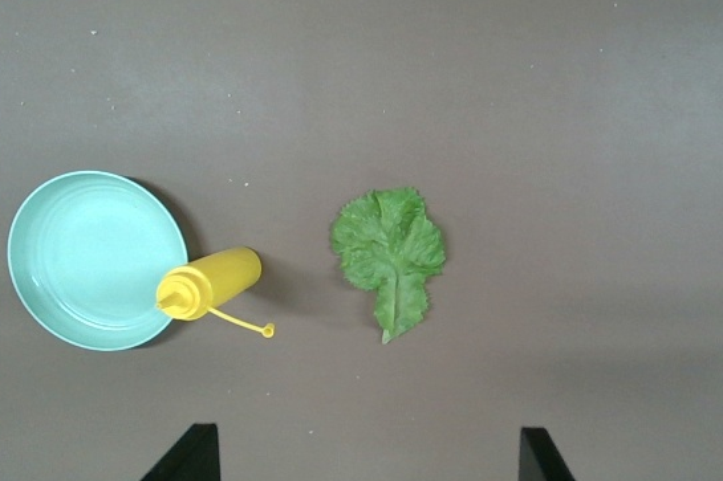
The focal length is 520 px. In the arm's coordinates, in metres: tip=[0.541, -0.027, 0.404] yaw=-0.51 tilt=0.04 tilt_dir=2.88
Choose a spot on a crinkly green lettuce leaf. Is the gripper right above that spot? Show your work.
Crinkly green lettuce leaf: at (389, 252)
Where the gripper would land: (407, 262)
Gap right in the picture ≈ -0.020 m
Gap up in the picture ≈ 0.012 m
Picture right, in the arm's axes = (cos(yaw), sin(yaw)) = (cos(-0.51), sin(-0.51)) = (0.873, -0.488)
Picture up, in the arm's axes = (-sin(yaw), cos(yaw)) = (0.488, 0.873)
Move = gap right * picture right + gap up * picture up = -0.020 * (0.873, -0.488) + 0.012 * (0.488, 0.873) = (-0.012, 0.020) m
New position = tip + move = (0.541, -0.027) + (-0.012, 0.020) = (0.529, -0.007) m
Distance to move = sqrt((-0.012)^2 + 0.020^2) = 0.023 m
Lined up (within 0.02 m)? 0.023 >= 0.02, so no
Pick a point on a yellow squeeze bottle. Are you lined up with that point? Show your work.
Yellow squeeze bottle: at (212, 282)
Where the gripper would land: (407, 262)
Gap right in the picture ≈ -0.169 m
Gap up in the picture ≈ -0.001 m
Picture right, in the arm's axes = (cos(yaw), sin(yaw)) = (cos(-0.51), sin(-0.51)) = (0.873, -0.488)
Picture up, in the arm's axes = (-sin(yaw), cos(yaw)) = (0.488, 0.873)
Move = gap right * picture right + gap up * picture up = -0.169 * (0.873, -0.488) + (-0.001) * (0.488, 0.873) = (-0.148, 0.082) m
New position = tip + move = (0.541, -0.027) + (-0.148, 0.082) = (0.393, 0.055) m
Distance to move = sqrt((-0.148)^2 + 0.082^2) = 0.169 m
Lined up (within 0.02 m)? 0.169 >= 0.02, so no
